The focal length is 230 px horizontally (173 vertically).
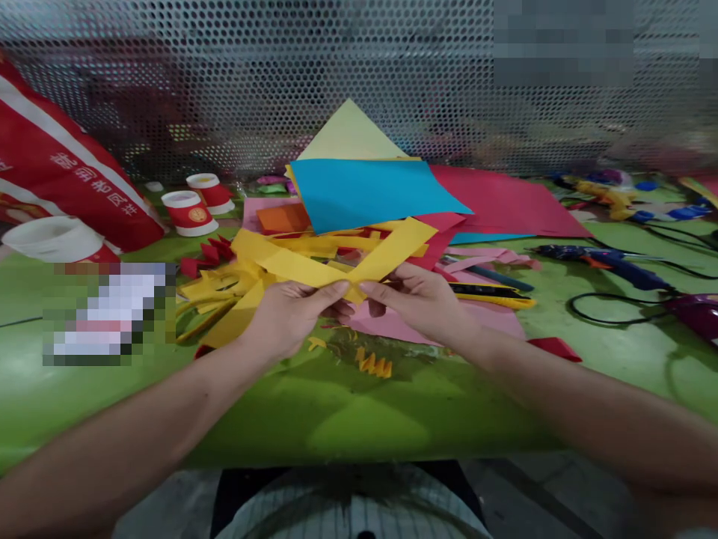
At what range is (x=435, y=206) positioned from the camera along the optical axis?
463 mm

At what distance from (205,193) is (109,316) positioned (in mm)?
305

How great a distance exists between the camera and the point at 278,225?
0.393 m

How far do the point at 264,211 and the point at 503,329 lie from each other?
0.423 m

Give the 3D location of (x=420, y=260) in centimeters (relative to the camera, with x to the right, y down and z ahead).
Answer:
(8.7, -1.8, 36.6)

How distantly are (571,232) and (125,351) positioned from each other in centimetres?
72.8

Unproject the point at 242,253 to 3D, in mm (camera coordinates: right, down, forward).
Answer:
(-158, -30, 298)

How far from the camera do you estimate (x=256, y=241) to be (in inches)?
11.05

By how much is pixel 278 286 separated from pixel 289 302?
0.077ft

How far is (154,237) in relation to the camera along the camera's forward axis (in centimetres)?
34.8

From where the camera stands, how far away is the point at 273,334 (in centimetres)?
17.1

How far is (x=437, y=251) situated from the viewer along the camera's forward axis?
38.4 cm

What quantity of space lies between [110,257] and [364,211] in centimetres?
39.8

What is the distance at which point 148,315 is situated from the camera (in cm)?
26.5

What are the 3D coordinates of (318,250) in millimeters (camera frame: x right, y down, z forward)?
(-66, -39, 369)

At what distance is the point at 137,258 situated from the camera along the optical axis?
0.321 metres

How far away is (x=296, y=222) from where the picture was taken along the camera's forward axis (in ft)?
1.318
